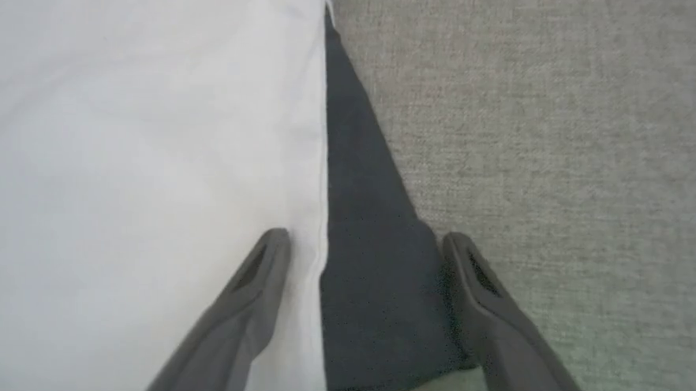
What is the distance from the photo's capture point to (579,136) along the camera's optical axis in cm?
10.0

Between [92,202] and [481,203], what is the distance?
0.404 ft

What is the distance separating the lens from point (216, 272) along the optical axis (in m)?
0.114

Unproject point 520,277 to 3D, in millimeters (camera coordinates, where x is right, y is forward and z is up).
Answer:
(42, 93, -20)

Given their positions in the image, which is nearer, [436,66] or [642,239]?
[642,239]

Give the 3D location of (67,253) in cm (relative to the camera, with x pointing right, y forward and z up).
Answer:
(-9.2, 12.7, -1.9)

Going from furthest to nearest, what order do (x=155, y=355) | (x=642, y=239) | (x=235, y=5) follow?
1. (x=235, y=5)
2. (x=155, y=355)
3. (x=642, y=239)

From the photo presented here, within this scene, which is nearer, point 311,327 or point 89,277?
point 311,327

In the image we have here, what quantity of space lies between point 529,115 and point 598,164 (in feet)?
0.069

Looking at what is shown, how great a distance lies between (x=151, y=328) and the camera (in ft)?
0.375

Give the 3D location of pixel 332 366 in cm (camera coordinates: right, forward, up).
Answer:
(-0.4, 9.6, -4.3)

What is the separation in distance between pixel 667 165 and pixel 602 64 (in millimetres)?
32

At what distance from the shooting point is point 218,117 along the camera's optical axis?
128mm

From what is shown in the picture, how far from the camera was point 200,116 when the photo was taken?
13.0 centimetres

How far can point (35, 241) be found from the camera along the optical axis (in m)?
0.131

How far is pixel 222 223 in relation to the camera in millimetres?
118

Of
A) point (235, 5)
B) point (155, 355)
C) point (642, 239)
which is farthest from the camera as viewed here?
point (235, 5)

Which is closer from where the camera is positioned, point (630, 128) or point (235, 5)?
point (630, 128)

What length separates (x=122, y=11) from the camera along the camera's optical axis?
151 mm

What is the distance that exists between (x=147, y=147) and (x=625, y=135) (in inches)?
5.55

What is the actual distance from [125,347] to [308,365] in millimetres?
59

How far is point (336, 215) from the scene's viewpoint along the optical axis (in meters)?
0.107
